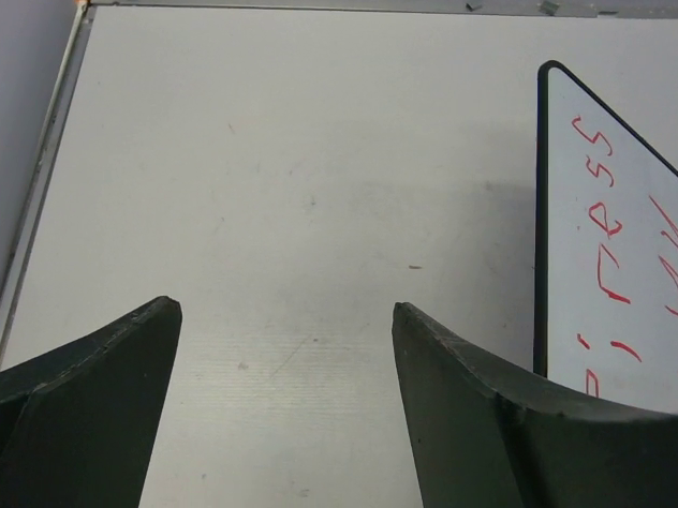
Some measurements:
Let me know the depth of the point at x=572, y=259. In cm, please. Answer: 30.0
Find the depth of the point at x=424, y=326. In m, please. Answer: 0.120
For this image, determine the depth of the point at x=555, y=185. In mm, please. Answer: 313
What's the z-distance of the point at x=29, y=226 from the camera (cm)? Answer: 47.0
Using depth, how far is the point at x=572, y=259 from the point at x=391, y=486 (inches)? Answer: 9.3
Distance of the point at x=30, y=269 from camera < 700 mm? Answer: Yes
